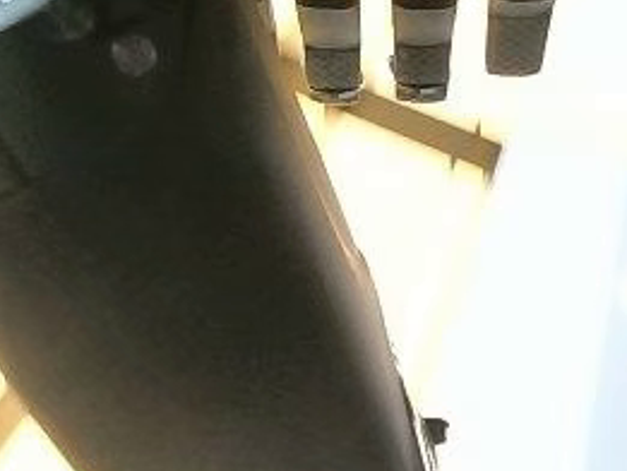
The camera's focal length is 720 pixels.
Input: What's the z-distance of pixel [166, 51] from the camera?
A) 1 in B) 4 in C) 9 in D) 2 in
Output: D
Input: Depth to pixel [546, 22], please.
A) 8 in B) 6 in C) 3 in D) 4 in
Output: B
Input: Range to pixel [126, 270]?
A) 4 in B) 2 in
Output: B
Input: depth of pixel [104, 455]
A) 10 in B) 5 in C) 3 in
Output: C
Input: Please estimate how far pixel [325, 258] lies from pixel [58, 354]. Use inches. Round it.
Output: 1 in
